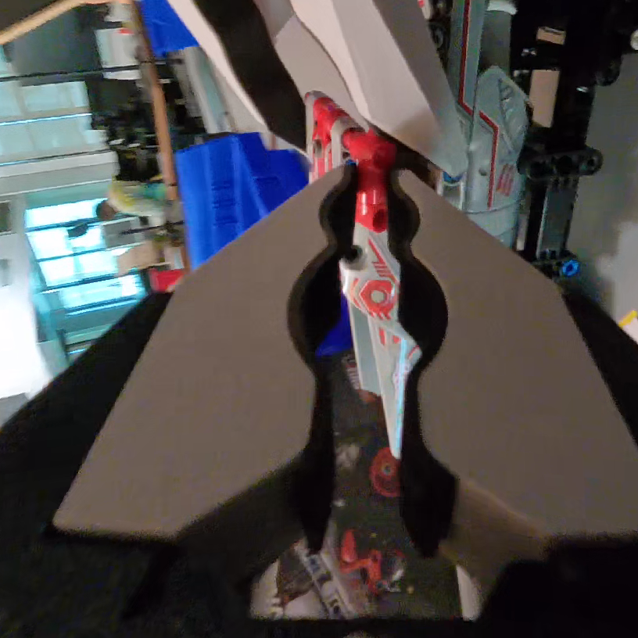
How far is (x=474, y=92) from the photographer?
14.9 centimetres

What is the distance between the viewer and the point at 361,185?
0.146 metres

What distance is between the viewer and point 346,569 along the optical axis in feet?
1.228

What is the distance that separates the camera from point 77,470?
75 millimetres

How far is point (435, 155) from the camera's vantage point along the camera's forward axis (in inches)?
5.72

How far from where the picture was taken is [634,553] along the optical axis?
64mm

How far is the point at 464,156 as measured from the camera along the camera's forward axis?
0.487ft

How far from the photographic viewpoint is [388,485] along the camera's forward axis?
1.334 ft

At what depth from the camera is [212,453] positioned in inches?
2.98
